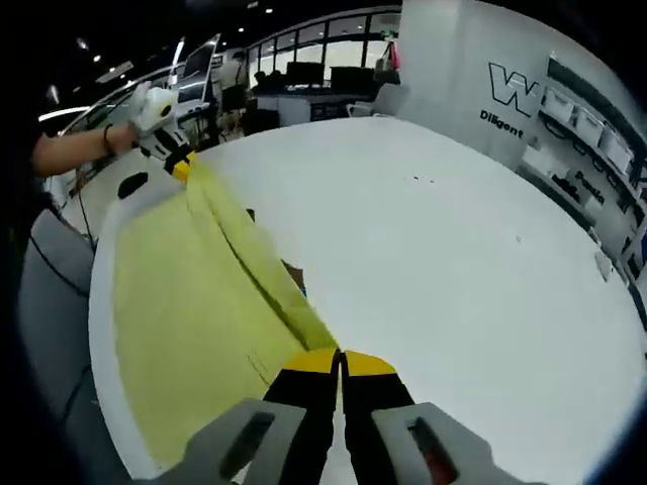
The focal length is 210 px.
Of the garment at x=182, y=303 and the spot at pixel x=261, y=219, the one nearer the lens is the garment at x=182, y=303.
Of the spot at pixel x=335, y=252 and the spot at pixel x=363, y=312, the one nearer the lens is the spot at pixel x=363, y=312.
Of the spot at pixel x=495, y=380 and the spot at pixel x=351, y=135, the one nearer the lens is the spot at pixel x=495, y=380.
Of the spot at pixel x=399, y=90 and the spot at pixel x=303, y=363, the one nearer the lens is the spot at pixel x=303, y=363.
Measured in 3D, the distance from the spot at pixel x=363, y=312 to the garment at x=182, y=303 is 17.1 cm.
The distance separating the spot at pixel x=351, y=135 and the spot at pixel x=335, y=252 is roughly 45.9 cm.
